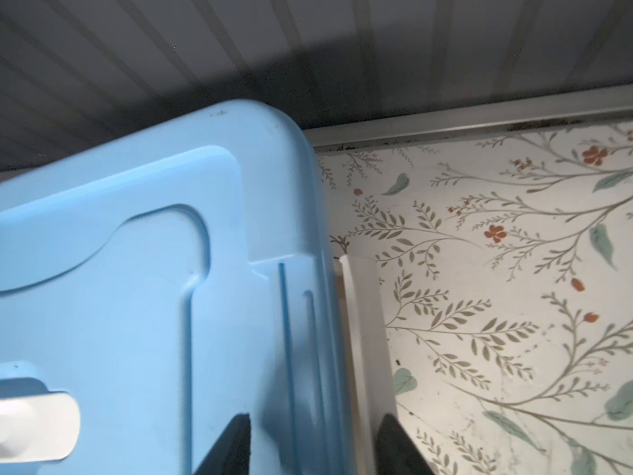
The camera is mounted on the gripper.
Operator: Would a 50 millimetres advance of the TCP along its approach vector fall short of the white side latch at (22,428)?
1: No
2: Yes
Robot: 1
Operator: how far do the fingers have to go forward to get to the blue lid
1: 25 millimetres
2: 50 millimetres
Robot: 2
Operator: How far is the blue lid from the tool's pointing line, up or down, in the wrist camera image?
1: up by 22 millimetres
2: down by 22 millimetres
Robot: 1
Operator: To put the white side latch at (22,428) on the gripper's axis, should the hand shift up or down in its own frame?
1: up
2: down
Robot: 2
